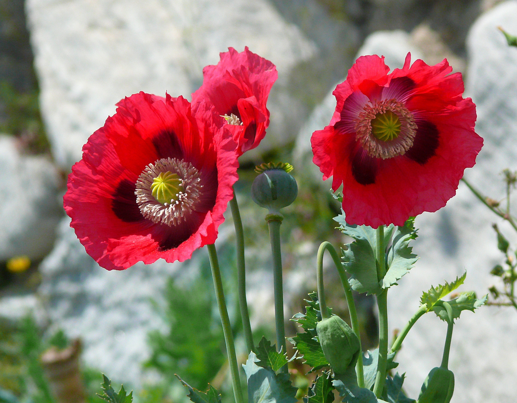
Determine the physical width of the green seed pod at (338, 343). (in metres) 0.019 metres
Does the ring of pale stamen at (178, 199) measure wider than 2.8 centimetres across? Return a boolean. True
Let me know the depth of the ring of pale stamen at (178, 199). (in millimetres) 421 millimetres
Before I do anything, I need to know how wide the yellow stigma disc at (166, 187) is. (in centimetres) 1.8 centimetres
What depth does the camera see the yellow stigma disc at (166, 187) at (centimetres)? 41.0 centimetres
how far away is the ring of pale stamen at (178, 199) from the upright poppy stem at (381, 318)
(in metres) 0.134 metres
